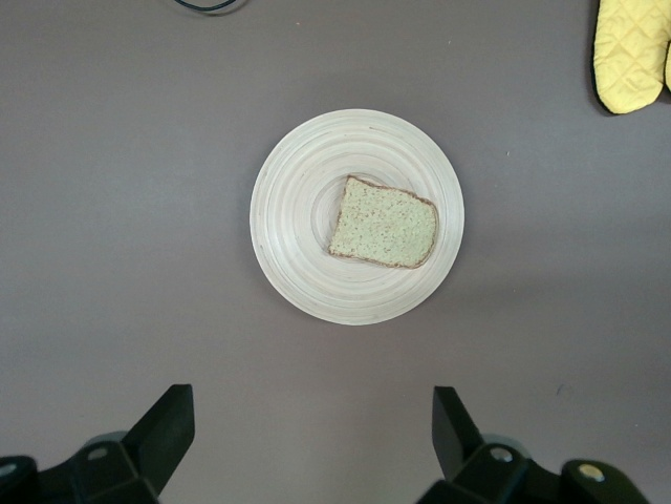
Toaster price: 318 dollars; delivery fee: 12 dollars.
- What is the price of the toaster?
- The toaster costs 318 dollars.
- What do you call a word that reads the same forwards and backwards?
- It is called a palindrome.
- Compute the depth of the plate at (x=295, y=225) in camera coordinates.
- 601 millimetres
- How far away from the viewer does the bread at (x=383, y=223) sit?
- 582 millimetres
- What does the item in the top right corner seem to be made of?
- Quilted fabric
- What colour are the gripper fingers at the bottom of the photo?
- Black
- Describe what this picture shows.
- A slice of bread lies on a round, pale plate on a plain surface, with part of a padded item in the top right corner and gripper fingers at the bottom.
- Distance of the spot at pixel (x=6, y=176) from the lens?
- 605 millimetres
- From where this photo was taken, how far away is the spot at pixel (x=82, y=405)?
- 648 millimetres
